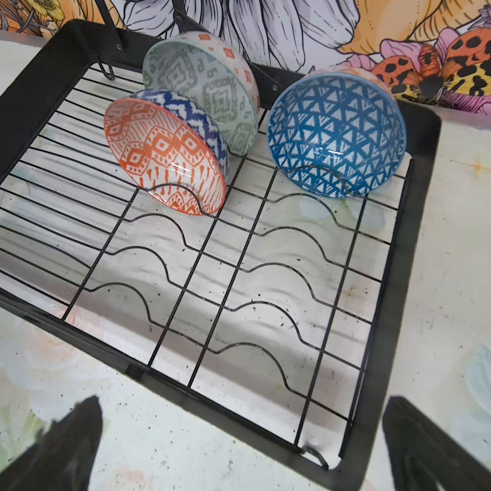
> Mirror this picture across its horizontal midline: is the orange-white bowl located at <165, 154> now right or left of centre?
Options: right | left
left
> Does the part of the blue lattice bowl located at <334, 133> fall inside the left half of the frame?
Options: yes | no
no
